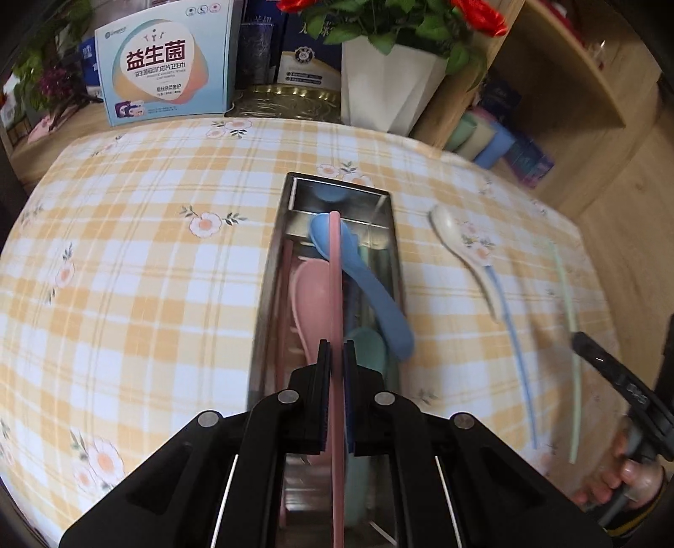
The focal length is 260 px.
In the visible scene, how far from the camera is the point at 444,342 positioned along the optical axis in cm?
21.4

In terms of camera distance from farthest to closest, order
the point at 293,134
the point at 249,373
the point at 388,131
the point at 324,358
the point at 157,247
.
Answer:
the point at 388,131 → the point at 293,134 → the point at 157,247 → the point at 249,373 → the point at 324,358

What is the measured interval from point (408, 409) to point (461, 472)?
0.027m

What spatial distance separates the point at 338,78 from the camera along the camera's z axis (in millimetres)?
463

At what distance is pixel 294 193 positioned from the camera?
225 millimetres

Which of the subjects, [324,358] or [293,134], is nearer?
[324,358]

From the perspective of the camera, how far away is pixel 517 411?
19.3 cm

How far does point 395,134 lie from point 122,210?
40.0cm

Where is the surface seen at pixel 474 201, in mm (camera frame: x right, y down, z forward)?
(214, -121, 346)

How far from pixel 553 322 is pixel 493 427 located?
0.665 ft

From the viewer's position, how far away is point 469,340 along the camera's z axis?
0.726 feet

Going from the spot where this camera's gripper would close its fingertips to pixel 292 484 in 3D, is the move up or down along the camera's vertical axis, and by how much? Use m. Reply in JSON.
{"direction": "down", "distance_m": 0.102}

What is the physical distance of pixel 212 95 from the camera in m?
0.325

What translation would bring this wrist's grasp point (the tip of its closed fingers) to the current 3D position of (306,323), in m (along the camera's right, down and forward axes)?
(-0.020, -0.005, 0.047)

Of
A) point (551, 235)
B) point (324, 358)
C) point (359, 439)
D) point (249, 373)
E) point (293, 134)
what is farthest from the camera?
point (551, 235)

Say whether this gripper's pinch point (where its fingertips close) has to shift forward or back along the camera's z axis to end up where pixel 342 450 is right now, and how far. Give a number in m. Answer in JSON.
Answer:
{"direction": "back", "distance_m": 0.019}

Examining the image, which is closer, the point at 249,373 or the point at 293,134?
the point at 249,373

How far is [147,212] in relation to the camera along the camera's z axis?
0.205 m

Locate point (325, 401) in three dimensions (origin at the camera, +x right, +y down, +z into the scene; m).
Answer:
(-0.003, 0.040, 0.079)

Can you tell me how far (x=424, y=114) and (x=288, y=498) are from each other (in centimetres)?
52.9

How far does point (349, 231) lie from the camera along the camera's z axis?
23.1 centimetres

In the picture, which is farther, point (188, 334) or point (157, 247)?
point (157, 247)

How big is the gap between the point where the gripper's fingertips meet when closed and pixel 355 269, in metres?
0.074

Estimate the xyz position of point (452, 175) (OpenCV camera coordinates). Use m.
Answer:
(0.185, -0.166, 0.356)

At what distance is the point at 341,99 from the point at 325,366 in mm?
423

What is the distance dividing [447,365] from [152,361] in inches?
9.37

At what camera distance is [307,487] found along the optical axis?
13.4 centimetres
